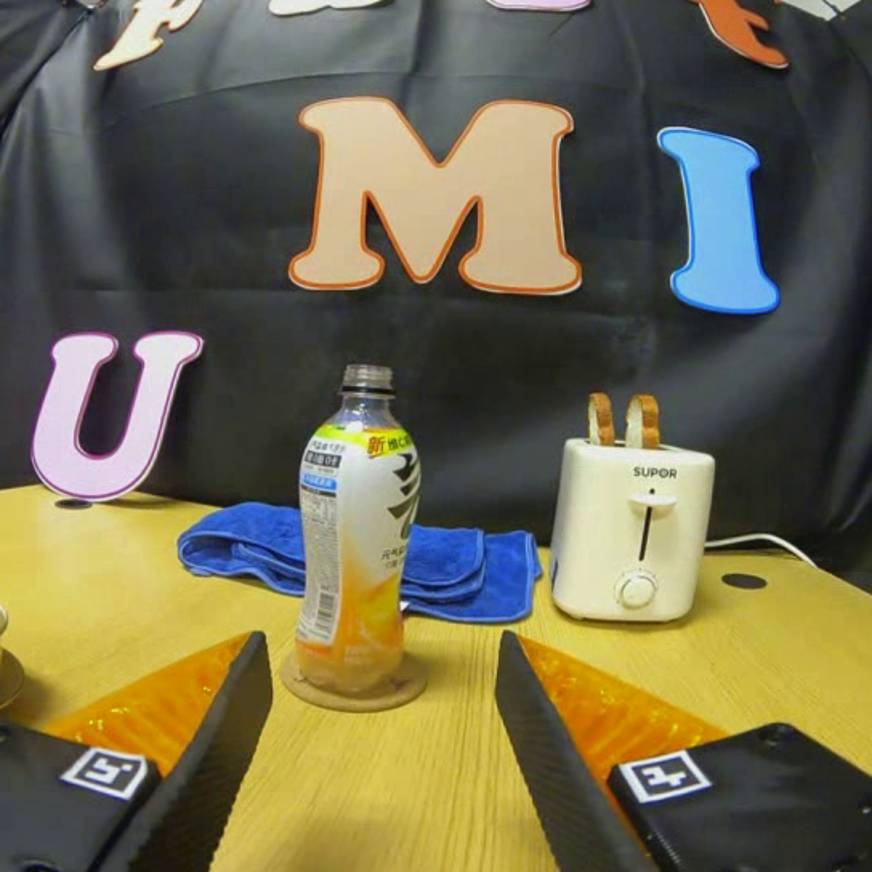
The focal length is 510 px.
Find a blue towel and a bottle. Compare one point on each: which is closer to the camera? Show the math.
Blue towel: pixel (470, 573), depth ~ 45.6 cm
Bottle: pixel (356, 476), depth ~ 24.2 cm
Comparison: 24.2 < 45.6
Answer: bottle
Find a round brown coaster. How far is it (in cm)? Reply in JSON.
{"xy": [399, 690], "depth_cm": 27.9}
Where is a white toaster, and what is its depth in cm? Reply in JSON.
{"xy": [633, 489], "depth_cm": 36.7}
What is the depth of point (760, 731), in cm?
6.4
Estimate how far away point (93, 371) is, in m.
0.702
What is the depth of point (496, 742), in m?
0.230
